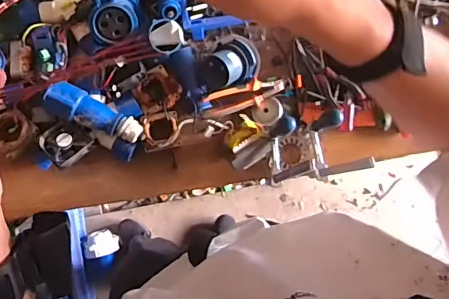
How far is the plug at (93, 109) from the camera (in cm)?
86.0
